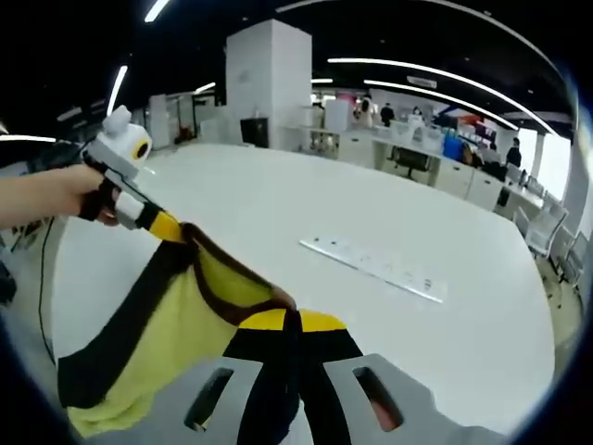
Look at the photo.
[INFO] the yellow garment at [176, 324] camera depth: 0.19 meters.
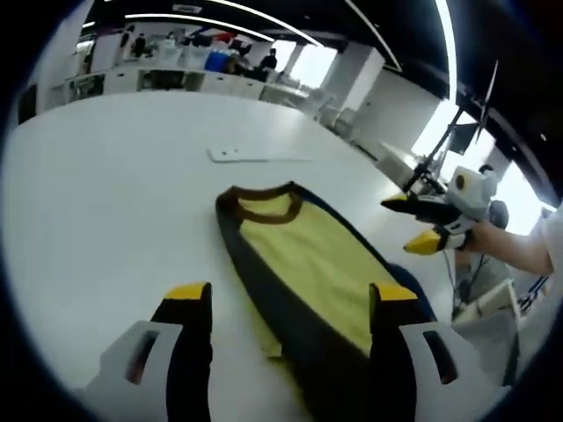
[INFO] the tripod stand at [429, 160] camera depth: 0.76 meters.
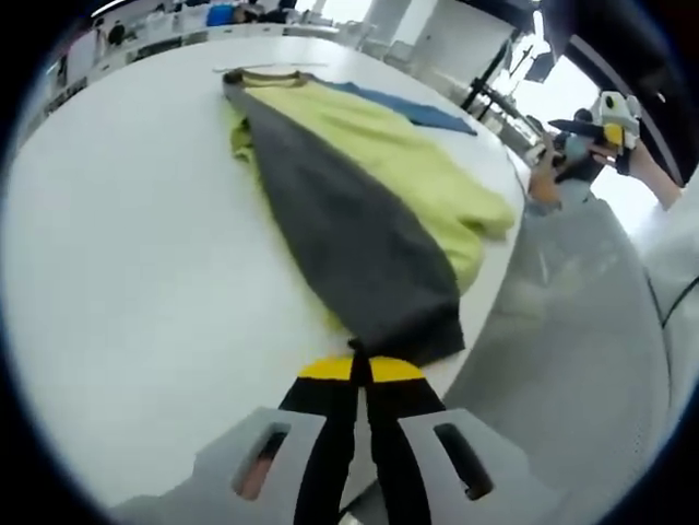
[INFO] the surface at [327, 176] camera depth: 0.17 meters.
